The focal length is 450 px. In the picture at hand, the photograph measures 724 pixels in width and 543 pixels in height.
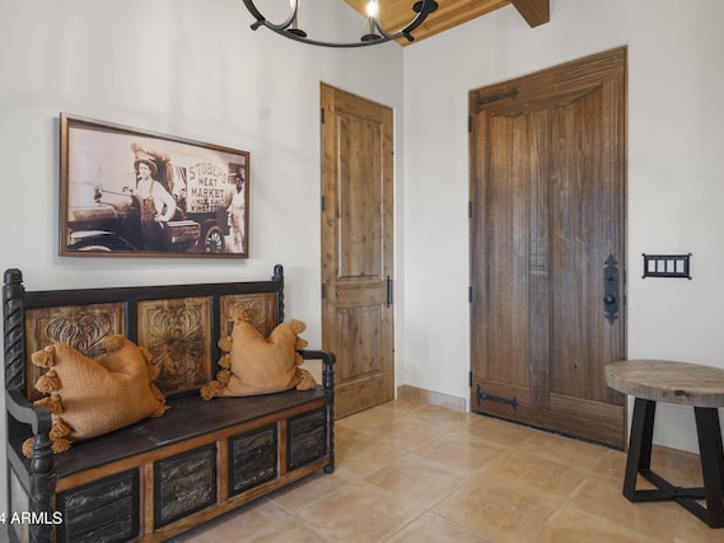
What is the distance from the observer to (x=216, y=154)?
9.06 ft

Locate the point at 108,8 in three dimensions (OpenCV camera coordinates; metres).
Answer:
(-1.30, -1.35, 2.36)

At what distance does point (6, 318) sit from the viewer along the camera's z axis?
6.52ft

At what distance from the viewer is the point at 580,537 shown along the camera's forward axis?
200 cm

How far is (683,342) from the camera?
103 inches

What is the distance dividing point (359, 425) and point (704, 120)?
118 inches

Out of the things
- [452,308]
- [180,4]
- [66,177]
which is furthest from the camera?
[452,308]

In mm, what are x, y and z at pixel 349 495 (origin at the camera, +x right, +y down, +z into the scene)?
(-66, 1196, 2406)

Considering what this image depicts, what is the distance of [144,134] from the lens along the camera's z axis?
246 centimetres

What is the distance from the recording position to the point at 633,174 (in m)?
2.80

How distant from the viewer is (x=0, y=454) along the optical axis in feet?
6.80

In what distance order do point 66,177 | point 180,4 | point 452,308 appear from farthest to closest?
point 452,308
point 180,4
point 66,177

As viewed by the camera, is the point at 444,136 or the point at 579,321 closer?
the point at 579,321

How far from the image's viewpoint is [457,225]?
147 inches

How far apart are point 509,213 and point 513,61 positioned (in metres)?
1.15

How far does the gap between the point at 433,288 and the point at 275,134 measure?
1.83 m

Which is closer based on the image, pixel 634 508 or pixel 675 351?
pixel 634 508

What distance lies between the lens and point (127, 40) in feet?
7.94

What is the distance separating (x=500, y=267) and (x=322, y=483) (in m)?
2.02

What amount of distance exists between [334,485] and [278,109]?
2437mm

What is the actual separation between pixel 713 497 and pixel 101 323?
3044 millimetres

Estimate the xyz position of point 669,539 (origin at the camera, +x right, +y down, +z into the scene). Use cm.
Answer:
(138, 120, 196)

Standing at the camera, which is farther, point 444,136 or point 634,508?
point 444,136
